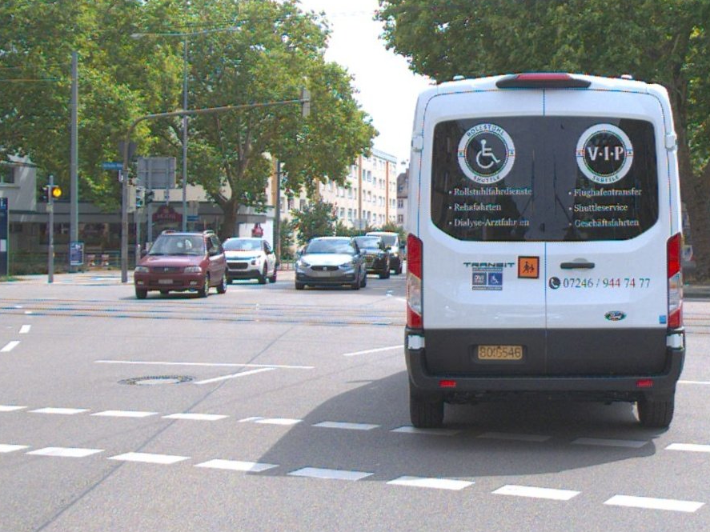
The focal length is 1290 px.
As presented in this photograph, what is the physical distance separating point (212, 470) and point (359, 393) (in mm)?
3789

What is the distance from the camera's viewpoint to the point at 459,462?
8485 mm

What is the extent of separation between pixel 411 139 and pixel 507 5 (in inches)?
1228

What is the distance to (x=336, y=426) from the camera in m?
10.1

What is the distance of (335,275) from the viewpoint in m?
35.9

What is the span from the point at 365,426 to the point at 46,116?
2024 inches

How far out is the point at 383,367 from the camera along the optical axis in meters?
14.3

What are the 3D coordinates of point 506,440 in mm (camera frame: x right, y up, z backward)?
(1061, -1170, -9058)

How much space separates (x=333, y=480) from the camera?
26.1ft

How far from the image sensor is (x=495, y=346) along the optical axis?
857 centimetres

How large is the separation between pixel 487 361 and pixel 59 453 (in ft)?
10.0

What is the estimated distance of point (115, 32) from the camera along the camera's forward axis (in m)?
67.4

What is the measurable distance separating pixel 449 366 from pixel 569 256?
1058mm

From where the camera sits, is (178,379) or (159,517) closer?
(159,517)

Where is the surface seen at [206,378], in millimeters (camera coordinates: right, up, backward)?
(-1515, -1110, -13678)

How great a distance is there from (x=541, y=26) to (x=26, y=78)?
3211cm

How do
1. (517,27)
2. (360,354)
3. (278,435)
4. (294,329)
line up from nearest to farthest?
(278,435) < (360,354) < (294,329) < (517,27)

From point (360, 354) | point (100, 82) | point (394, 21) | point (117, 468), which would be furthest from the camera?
point (100, 82)

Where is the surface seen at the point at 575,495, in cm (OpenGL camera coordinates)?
(126, -125, -735)

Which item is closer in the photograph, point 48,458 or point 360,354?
point 48,458

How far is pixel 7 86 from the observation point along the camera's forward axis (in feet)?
219

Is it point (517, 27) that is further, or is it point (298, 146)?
point (298, 146)

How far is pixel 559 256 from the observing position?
339 inches
